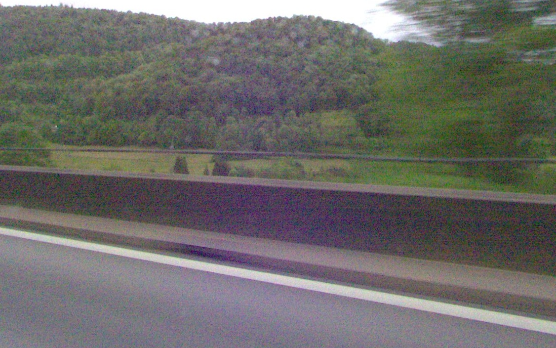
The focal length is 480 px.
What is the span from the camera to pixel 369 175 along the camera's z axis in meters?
14.0

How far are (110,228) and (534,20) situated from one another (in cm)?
1705

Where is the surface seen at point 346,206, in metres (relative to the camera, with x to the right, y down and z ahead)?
(0.82, 0.37, 5.93)

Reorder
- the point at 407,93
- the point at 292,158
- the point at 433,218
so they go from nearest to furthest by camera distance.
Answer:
the point at 433,218, the point at 292,158, the point at 407,93

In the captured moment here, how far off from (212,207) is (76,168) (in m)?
3.52

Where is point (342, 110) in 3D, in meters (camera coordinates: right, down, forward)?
(2.15, -2.04, 16.23)

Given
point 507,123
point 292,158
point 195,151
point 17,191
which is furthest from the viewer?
point 507,123

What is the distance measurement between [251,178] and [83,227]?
2731 millimetres

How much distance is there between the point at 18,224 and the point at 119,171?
1.87m

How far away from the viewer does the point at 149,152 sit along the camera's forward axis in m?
7.71

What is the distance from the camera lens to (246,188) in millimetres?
6628

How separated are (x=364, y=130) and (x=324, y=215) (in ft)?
31.1

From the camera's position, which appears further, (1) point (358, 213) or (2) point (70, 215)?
(2) point (70, 215)

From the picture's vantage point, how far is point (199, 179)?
7.17m

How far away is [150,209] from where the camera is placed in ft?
24.9

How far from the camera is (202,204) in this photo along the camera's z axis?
7.03 m

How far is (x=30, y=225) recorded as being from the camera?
8.01 metres

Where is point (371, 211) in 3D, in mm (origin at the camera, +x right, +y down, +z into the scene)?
(1091, 417, 5801)

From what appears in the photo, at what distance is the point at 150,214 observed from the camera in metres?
7.58

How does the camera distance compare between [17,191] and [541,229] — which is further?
[17,191]

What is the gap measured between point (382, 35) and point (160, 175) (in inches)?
866

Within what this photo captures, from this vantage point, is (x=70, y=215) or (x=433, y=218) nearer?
(x=433, y=218)

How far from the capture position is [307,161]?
6.39m
